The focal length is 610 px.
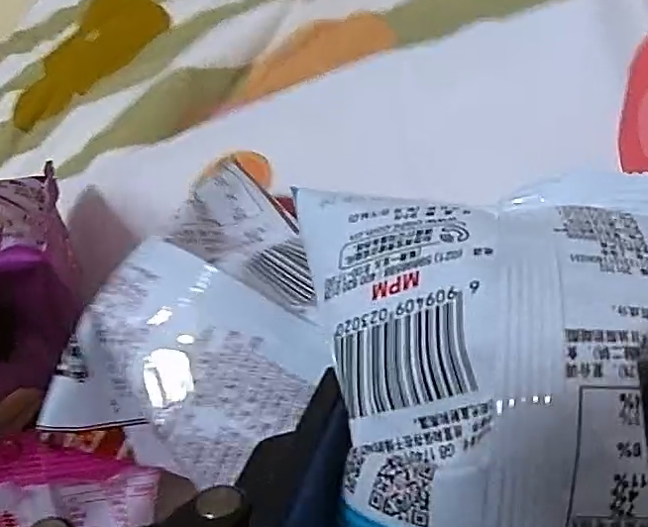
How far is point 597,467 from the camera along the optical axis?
0.078 metres

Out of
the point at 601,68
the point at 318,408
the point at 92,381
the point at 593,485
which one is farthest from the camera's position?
the point at 601,68

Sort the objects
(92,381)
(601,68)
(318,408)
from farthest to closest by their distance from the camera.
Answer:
(601,68)
(92,381)
(318,408)

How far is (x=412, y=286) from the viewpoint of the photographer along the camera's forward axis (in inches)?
3.89

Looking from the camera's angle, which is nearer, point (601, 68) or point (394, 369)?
point (394, 369)

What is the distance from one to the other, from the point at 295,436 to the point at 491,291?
0.039 metres

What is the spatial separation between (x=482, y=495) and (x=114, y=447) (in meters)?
0.128

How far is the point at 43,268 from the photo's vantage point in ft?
0.574

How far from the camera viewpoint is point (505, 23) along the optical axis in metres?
0.235

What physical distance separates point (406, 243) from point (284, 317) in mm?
44

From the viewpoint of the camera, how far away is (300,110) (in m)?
0.259

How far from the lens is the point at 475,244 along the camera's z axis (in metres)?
0.099

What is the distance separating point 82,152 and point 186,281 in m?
0.522

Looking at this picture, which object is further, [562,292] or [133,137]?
[133,137]

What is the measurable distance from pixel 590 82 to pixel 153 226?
0.631ft

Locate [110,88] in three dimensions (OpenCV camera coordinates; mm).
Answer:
(-254, -189, 648)

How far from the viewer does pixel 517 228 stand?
100 millimetres

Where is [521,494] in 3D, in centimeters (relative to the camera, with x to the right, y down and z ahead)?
(2.7, 3.4, 8.0)

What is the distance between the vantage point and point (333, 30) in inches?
21.55

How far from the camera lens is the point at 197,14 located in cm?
65.2

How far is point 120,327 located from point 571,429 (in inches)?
4.58

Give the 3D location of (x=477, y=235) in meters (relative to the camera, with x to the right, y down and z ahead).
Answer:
(0.026, -0.005, 0.100)

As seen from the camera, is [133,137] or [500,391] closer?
[500,391]
